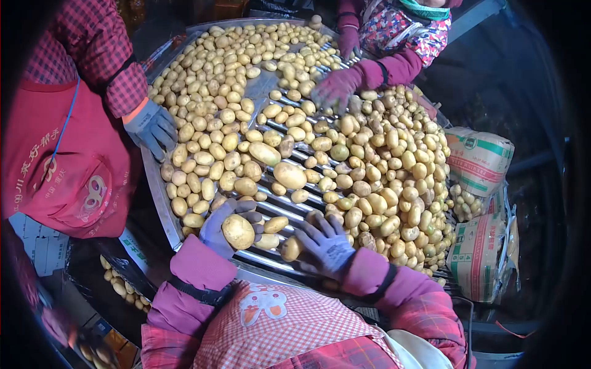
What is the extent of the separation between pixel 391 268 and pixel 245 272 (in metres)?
0.29

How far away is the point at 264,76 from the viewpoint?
0.52 m

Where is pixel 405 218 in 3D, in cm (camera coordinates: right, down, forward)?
(31.8, 10.1, 44.3)

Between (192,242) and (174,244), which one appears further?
(174,244)

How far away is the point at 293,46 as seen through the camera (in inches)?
23.83

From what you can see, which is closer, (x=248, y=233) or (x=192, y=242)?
(x=192, y=242)

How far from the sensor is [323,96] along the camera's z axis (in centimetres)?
51.0

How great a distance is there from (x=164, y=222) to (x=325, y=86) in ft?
1.78

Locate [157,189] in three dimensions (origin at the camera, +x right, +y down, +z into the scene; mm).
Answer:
(-273, 16, 321)

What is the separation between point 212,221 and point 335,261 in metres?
0.25

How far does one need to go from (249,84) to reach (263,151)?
24.9 cm

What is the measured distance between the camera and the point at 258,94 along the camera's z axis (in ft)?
1.64

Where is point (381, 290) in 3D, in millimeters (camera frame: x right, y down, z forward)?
(178, 210, 291)

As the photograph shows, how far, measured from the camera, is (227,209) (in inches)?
11.97

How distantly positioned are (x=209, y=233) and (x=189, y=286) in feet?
0.33

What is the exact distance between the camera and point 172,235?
0.31 m

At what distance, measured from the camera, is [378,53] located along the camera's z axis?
611 mm

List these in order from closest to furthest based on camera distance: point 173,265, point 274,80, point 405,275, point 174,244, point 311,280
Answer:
point 173,265, point 405,275, point 174,244, point 311,280, point 274,80

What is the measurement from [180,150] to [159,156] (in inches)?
2.15

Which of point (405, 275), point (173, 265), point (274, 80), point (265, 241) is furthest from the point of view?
point (274, 80)

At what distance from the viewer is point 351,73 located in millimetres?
491

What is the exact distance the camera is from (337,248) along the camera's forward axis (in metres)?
0.37

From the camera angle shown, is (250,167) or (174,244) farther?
(250,167)
